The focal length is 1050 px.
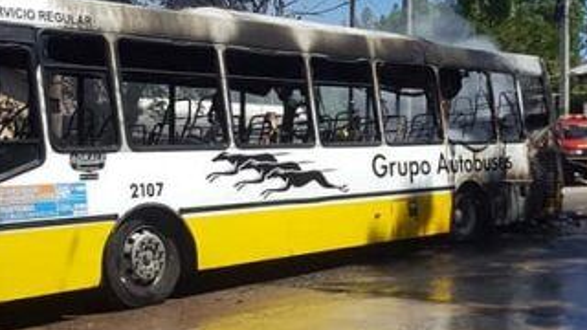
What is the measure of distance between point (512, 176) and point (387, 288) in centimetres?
469

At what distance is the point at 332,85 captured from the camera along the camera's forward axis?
1183 centimetres

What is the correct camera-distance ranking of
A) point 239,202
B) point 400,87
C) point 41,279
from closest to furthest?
point 41,279, point 239,202, point 400,87

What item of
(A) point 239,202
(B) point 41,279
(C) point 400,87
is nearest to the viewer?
(B) point 41,279

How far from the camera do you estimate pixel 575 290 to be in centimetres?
1022

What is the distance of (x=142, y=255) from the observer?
9.65 metres

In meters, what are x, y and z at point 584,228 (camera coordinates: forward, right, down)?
(16.09, 4.51, 0.98)

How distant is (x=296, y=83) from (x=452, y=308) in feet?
10.6

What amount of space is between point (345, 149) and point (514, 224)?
4513 millimetres

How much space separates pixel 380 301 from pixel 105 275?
2533mm

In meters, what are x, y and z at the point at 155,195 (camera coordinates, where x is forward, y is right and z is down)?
(9.66, -1.25, 0.27)

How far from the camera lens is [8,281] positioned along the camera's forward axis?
8.48 meters

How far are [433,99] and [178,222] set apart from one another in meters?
4.73

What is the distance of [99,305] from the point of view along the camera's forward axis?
394 inches

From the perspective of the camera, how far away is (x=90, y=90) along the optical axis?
9.32m

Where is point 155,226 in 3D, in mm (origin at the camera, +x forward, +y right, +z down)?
(9797, -1263, 563)

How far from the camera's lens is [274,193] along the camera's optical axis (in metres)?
10.9

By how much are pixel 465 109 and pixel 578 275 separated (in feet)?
11.3

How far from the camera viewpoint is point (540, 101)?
50.5 feet

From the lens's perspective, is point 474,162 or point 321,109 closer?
point 321,109

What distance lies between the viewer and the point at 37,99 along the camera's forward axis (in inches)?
348

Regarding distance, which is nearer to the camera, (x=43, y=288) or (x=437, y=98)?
(x=43, y=288)

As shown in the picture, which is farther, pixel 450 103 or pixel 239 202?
pixel 450 103
